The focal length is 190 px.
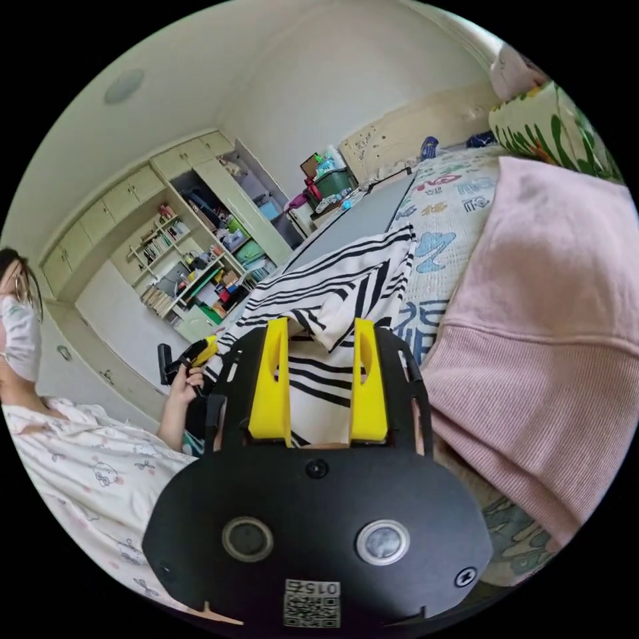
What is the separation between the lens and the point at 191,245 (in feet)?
10.898

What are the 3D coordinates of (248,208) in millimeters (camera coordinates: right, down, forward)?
(-1421, -2411, 3338)

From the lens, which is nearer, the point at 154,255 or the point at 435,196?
the point at 435,196

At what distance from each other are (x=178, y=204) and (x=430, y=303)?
4.424 metres

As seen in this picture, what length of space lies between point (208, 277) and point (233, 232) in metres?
1.118

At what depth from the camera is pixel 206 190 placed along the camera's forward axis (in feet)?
9.729

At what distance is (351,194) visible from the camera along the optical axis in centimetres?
222.7

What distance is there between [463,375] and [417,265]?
298 mm

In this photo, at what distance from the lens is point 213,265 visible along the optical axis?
3270 millimetres

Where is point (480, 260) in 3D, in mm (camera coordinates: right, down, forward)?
(240, -93, 203)

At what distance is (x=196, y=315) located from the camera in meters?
2.912

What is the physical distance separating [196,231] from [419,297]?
13.825 ft

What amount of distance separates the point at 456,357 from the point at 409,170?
7.465 ft

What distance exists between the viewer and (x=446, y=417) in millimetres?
145

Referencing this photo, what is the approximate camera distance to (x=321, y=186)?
8.401 ft

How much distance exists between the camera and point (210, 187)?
2.810 m

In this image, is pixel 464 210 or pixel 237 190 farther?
pixel 237 190

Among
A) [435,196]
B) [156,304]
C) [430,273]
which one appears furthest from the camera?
[156,304]

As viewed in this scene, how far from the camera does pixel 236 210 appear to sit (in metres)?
3.200

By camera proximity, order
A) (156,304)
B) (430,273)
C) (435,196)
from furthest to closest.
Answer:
1. (156,304)
2. (435,196)
3. (430,273)

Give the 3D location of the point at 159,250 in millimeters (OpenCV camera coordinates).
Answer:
(-3182, -1494, 2827)

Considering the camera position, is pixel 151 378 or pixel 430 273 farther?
pixel 151 378

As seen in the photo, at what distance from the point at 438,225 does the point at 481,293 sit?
0.364 metres
